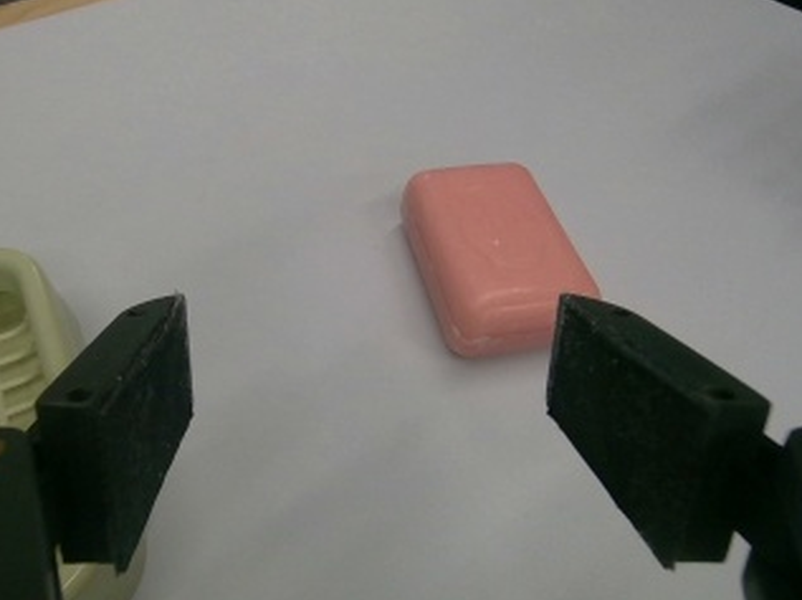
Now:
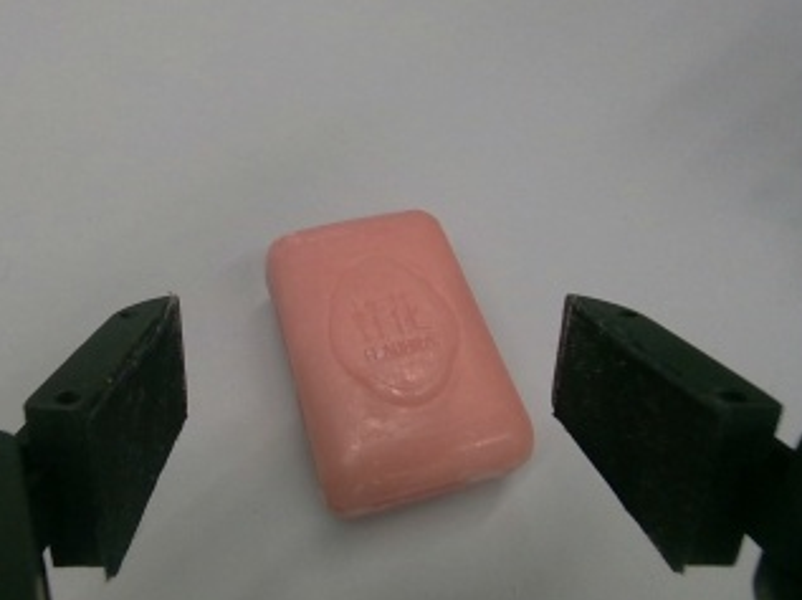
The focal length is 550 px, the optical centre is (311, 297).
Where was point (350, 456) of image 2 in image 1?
[477, 302]
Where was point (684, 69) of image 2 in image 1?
[708, 94]
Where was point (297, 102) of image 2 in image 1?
[409, 100]
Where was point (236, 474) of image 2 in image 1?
[384, 330]
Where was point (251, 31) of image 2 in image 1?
[370, 50]
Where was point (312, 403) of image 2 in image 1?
[448, 271]
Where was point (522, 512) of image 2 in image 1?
hidden
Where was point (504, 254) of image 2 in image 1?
[570, 208]
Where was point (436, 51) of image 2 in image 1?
[513, 72]
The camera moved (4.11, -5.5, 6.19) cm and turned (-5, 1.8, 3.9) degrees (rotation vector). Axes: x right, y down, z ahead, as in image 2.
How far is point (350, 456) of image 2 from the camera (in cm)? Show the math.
In image 1: (477, 302)
Lens distortion: small
Corrected for the turn = (477, 302) rotated by (5, -1.8, -3.9) degrees = (457, 243)
Shift in y = 243 − 456 = -213 px
Pixels from centre = 243 − 297 = -54 px
Depth = (focal length × move down − pixels from centre × move ahead) ÷ shift = (550 × (-5.5) − (-54) × 6.19) ÷ (-213) = (-3025 − (-334.26)) ÷ (-213) = -2690.74 ÷ (-213) = 12.6 cm
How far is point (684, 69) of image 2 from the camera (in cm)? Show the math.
In image 1: (708, 94)
Lens distortion: small
Corrected for the turn = (708, 94) rotated by (5, -1.8, -3.9) degrees = (681, 16)
Shift in y = 16 − 69 = -53 px
Pixels from centre = 16 − 297 = -281 px
Depth = (focal length × move down − pixels from centre × move ahead) ÷ shift = (550 × (-5.5) − (-281) × 6.19) ÷ (-53) = (-3025 − (-1739.39)) ÷ (-53) = -1285.61 ÷ (-53) = 24.3 cm
